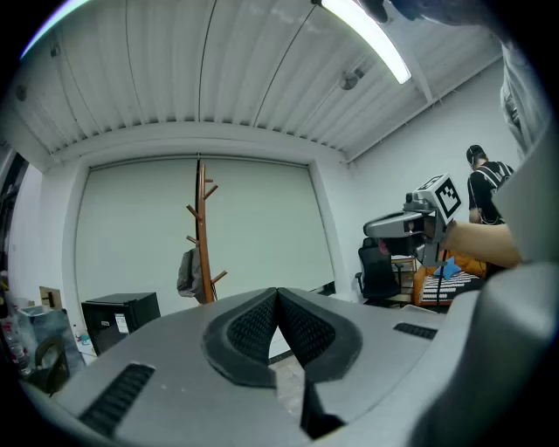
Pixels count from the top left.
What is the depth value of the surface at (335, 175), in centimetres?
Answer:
It's about 207.0 cm away.
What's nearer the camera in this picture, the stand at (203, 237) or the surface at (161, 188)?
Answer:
The stand at (203, 237), it seems.
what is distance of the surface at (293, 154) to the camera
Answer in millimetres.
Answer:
It's 1833 mm away.
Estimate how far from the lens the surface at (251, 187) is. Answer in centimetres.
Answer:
161.9 cm or so.
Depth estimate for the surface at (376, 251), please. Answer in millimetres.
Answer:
1567 mm from the camera.
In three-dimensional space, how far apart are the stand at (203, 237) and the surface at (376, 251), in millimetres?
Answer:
I get 1996 mm.
